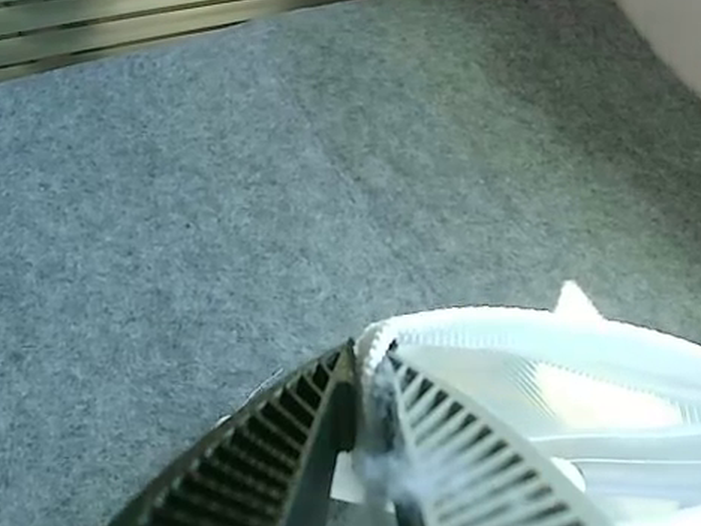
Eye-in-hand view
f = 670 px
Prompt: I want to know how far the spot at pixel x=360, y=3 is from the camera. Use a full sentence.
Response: From where the picture was taken, the spot at pixel x=360, y=3 is about 20.1 inches away.

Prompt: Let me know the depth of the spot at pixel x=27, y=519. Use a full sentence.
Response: The distance between the lens and the spot at pixel x=27, y=519 is 11.2 inches.

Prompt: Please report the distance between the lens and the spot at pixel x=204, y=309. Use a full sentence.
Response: The depth at the spot at pixel x=204, y=309 is 13.8 inches.

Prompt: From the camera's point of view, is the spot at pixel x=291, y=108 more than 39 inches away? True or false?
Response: false

